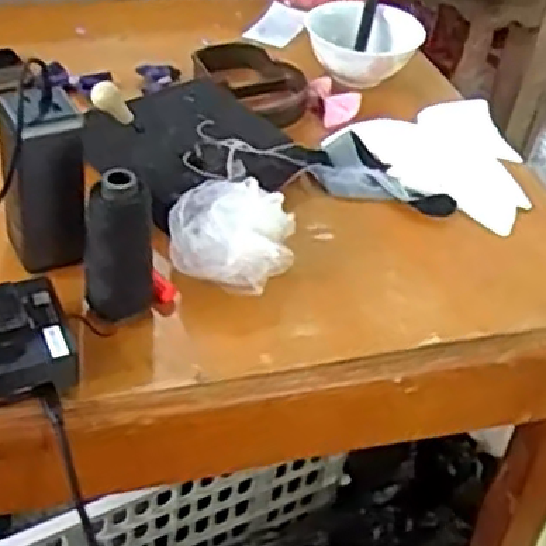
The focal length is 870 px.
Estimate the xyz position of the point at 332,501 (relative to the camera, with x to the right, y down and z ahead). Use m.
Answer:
(0.072, 0.278, 1.095)

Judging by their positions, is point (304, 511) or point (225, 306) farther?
point (304, 511)

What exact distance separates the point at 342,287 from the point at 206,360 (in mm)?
130

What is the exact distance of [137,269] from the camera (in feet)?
1.888

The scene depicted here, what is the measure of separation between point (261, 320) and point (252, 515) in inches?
18.79

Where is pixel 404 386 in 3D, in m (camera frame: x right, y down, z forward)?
(0.093, 0.080, 0.633)

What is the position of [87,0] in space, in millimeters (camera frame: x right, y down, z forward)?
(-226, -332, 1024)

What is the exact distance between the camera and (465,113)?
0.887m

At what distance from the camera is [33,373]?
0.537 meters

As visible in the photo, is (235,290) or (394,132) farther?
(394,132)

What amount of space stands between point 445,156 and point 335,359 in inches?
11.28

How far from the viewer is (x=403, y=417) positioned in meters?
0.670

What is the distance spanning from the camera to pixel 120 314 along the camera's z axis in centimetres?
60.7

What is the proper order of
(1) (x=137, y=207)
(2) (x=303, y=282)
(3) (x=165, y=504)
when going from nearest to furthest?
1. (1) (x=137, y=207)
2. (2) (x=303, y=282)
3. (3) (x=165, y=504)

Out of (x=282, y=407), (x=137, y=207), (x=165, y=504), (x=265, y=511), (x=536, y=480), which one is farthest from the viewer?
(x=265, y=511)

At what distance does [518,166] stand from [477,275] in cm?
17.6

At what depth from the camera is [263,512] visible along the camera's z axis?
1049 millimetres

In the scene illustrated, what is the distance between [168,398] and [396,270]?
22.1 cm

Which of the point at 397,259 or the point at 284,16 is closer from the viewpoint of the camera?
the point at 397,259

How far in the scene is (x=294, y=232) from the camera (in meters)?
0.685

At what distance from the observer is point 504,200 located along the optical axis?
0.774 meters

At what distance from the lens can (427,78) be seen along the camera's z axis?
2.966ft

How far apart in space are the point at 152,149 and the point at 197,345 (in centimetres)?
19.6
